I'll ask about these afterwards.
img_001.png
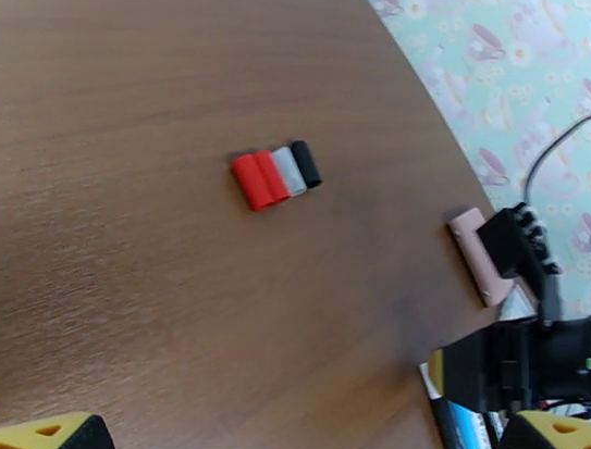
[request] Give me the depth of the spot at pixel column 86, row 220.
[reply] about 23.9cm
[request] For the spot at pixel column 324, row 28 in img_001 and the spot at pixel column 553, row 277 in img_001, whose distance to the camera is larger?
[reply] the spot at pixel column 324, row 28 in img_001
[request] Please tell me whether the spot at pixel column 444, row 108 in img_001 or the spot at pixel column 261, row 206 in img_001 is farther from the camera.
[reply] the spot at pixel column 444, row 108 in img_001
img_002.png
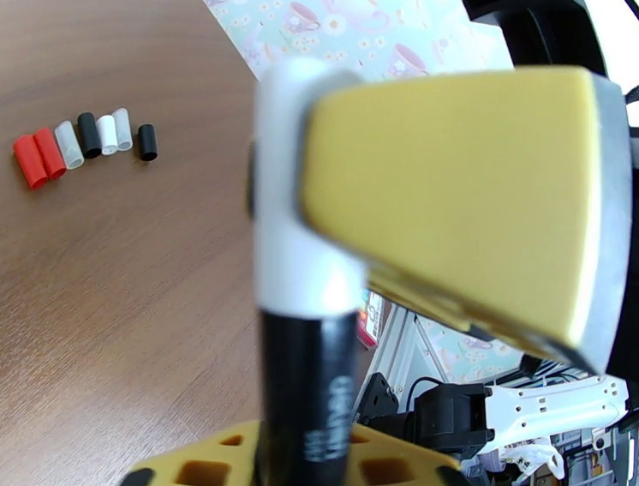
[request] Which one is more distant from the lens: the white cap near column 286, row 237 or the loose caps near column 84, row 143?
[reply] the loose caps
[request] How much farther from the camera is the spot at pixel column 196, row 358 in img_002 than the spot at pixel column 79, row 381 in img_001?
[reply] 5.1cm
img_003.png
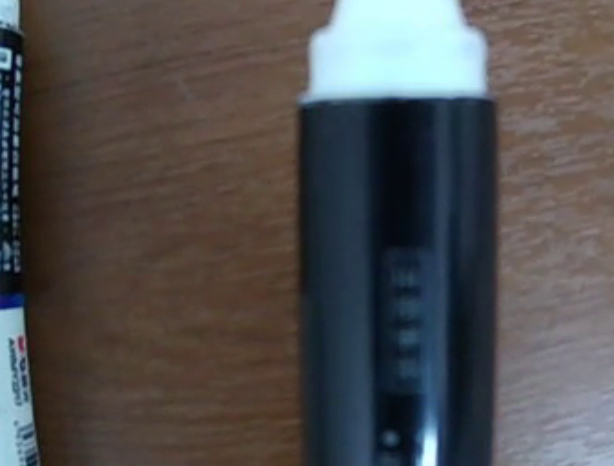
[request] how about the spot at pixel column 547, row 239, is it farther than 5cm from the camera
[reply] yes
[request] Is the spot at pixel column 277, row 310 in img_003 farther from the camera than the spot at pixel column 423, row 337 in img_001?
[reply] no
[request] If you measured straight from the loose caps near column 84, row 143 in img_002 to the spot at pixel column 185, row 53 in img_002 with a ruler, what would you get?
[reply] about 22.6cm
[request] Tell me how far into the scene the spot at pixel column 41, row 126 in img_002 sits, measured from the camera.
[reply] about 19.9cm
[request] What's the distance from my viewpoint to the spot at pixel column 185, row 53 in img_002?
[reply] about 38.0cm
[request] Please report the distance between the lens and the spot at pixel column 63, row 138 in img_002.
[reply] about 20.3cm
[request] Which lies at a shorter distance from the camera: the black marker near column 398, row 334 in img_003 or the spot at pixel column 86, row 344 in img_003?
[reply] the black marker near column 398, row 334 in img_003
